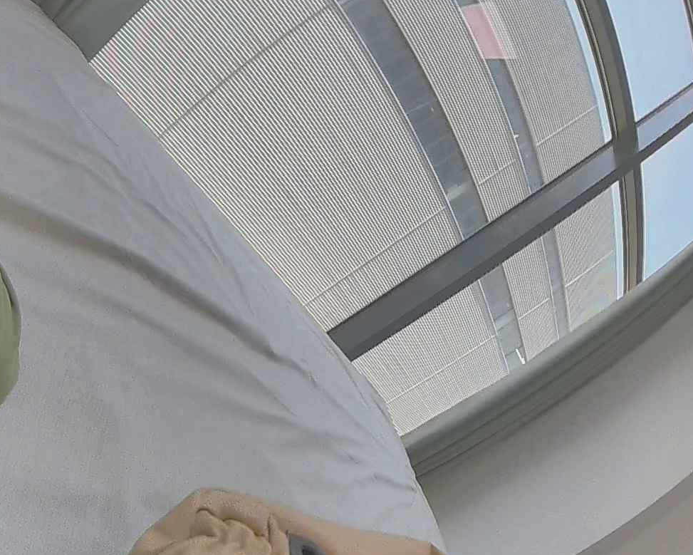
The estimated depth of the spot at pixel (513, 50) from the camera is 1.278 metres.
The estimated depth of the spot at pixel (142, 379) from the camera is 0.284 metres.
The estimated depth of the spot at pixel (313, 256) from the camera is 1.406 metres.
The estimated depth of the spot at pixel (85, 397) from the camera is 0.213 metres.
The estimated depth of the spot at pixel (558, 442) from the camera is 1.844 metres.
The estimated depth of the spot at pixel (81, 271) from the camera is 0.292 metres.
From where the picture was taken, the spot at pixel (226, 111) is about 1.069 metres away.
